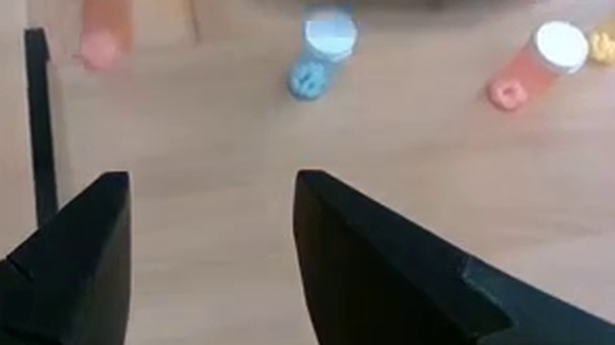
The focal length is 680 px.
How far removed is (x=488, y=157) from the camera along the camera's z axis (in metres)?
0.411

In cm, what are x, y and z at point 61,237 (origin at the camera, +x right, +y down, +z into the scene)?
(-2.8, 0.8, 7.6)

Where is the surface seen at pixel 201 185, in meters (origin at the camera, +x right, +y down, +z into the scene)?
(-0.058, 0.007, 0.371)

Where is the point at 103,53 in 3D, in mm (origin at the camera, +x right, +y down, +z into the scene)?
(-101, -59, 326)

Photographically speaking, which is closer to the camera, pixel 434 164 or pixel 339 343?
pixel 339 343

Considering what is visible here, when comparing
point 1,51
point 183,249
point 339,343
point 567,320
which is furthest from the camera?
point 1,51

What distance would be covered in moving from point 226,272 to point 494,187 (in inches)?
6.15

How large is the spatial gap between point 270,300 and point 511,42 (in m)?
0.216

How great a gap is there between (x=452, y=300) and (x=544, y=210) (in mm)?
352

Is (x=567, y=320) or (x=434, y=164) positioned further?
(x=434, y=164)

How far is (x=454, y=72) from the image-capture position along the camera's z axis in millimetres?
425

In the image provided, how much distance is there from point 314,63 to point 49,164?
0.146 meters

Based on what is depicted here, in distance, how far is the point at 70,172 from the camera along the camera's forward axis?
0.357 meters

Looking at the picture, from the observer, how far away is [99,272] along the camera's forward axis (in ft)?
0.231

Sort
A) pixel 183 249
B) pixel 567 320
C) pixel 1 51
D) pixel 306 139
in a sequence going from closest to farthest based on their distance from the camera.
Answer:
1. pixel 567 320
2. pixel 183 249
3. pixel 306 139
4. pixel 1 51

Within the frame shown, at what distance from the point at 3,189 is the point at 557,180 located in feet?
1.214

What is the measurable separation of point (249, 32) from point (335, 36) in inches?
9.49

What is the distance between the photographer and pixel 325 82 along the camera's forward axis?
386 mm

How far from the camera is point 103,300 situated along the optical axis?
2.91 inches

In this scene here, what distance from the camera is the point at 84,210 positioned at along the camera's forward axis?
0.277 feet

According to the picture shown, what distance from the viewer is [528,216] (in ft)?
1.325

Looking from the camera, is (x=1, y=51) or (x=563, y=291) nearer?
(x=563, y=291)

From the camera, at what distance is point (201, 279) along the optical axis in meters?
0.356
